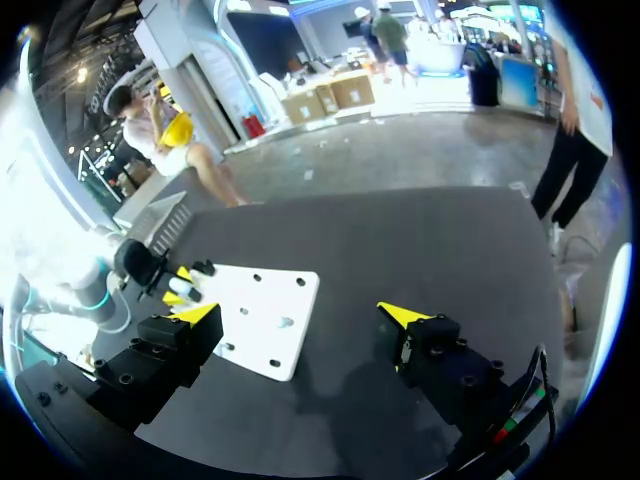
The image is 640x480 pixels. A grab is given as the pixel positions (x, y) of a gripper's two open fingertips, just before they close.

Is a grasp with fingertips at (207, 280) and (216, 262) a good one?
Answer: Yes

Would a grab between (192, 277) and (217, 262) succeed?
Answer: No

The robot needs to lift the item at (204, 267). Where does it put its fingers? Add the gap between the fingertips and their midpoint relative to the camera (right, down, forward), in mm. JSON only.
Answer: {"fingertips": [[202, 284], [216, 259]], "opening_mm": 58, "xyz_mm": [-190, 75, 377]}

